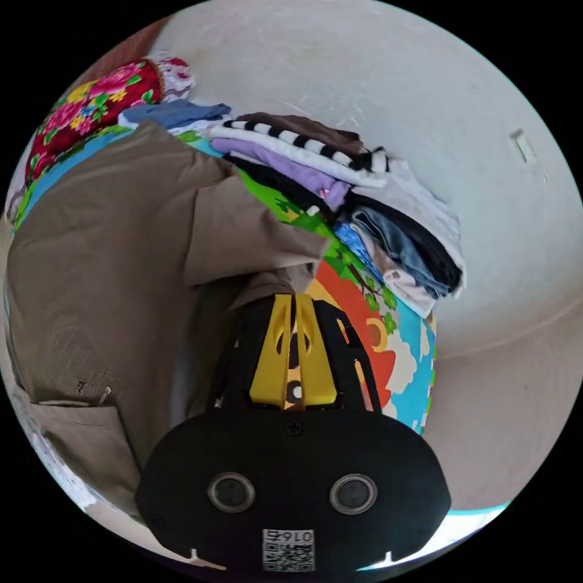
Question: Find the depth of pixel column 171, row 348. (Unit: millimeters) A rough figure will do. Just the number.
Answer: 188

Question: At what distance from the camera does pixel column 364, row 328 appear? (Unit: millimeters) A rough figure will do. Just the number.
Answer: 344

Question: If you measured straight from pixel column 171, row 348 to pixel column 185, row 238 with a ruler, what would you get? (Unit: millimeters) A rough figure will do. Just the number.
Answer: 179

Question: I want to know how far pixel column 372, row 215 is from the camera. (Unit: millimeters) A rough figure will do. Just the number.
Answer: 322

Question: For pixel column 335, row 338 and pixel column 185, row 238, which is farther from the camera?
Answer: pixel column 185, row 238

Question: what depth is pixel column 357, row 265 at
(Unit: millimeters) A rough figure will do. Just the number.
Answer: 431

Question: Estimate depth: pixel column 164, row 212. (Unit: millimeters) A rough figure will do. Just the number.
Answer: 245

